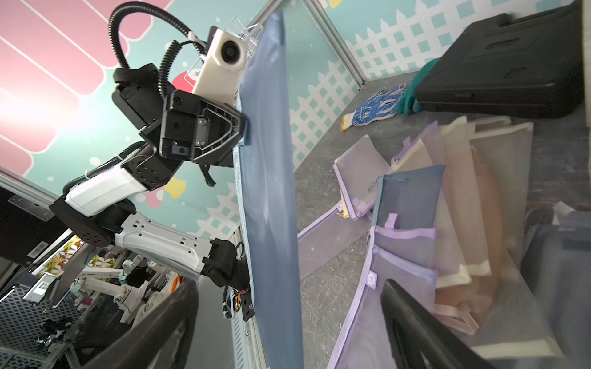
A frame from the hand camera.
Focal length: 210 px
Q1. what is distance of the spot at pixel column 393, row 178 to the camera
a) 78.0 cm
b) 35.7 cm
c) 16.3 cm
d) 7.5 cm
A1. b

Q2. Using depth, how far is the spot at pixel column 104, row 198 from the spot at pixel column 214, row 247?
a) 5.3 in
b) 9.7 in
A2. b

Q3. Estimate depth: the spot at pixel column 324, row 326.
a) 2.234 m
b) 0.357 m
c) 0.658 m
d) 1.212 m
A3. b

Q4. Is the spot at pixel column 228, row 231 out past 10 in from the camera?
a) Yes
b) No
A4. a

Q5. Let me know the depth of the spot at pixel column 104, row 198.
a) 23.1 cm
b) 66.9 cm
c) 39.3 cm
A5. c

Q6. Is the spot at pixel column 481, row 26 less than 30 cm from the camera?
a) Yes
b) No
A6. b

